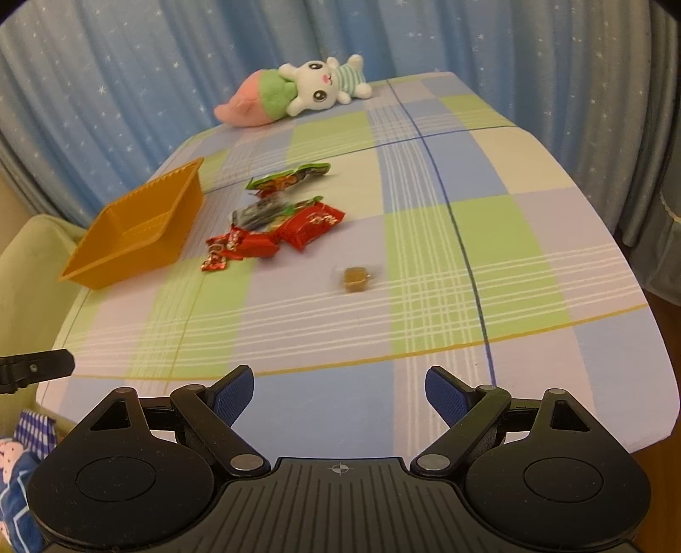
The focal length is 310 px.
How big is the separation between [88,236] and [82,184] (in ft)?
2.990

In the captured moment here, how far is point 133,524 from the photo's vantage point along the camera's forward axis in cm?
3.4

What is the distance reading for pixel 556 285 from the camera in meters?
0.230

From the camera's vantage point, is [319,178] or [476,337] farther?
[319,178]

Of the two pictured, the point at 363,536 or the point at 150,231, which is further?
the point at 150,231

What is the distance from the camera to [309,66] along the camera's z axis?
0.556m

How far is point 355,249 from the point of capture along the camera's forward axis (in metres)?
0.323

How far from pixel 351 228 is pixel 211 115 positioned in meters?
0.806

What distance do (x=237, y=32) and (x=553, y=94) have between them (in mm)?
945

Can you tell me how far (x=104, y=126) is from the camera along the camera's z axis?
781 millimetres

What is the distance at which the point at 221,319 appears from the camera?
314 millimetres

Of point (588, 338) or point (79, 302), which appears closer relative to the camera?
point (588, 338)

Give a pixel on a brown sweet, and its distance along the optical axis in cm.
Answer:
(355, 278), 28.5 cm

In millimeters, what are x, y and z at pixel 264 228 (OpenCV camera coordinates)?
(-95, -84, 390)

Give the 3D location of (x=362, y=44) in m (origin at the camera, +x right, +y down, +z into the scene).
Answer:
(0.065, -0.705, 0.689)

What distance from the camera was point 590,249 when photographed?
9.35 inches

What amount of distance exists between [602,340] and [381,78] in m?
0.879

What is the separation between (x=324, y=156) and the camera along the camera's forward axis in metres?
0.471
